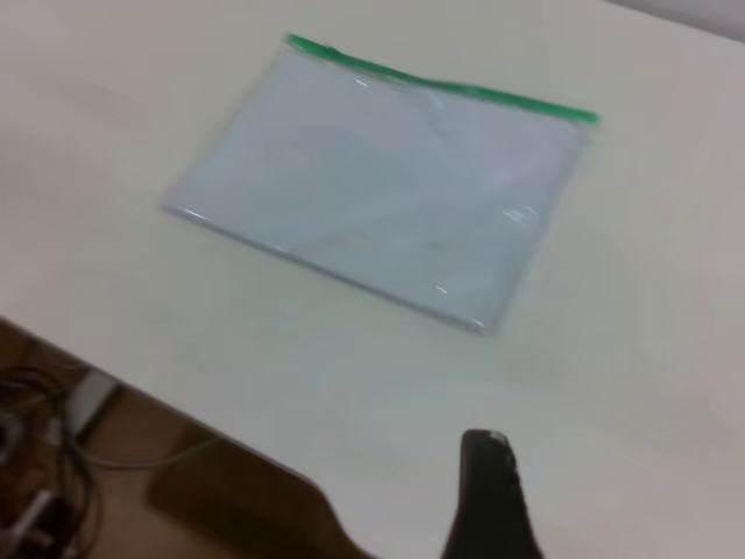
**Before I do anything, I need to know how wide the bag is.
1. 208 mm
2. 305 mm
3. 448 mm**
2

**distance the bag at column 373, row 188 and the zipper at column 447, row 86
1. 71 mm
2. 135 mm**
2

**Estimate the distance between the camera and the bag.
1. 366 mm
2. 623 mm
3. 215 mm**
2

